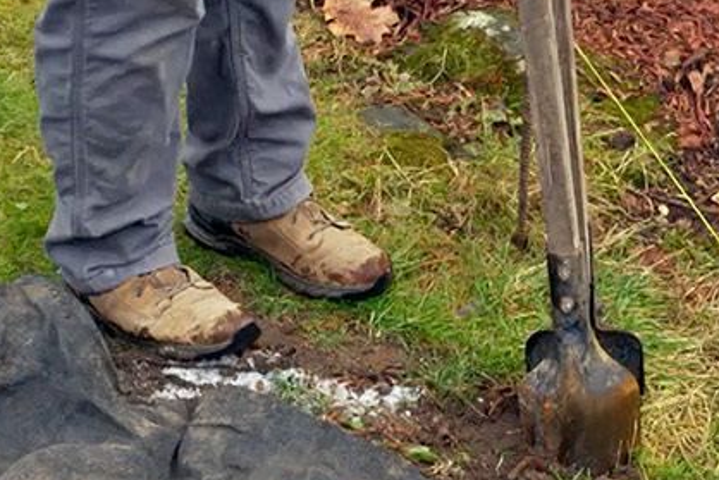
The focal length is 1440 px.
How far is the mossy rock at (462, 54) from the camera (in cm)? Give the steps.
Edges: (401, 60), (522, 60)
Physical size ≈ 36.8 cm
Apparent size = 522 − 401 = 121 px
Depth = focal length × physical size / apparent size = 1440 × 36.8 / 121 = 438.0 cm
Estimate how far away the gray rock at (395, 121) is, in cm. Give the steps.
Edges: (361, 111), (439, 133)
Physical size ≈ 23.7 cm
Apparent size = √((439 − 361)² + (133 − 111)²) = 81 px
Depth = focal length × physical size / apparent size = 1440 × 23.7 / 81 = 421.3 cm
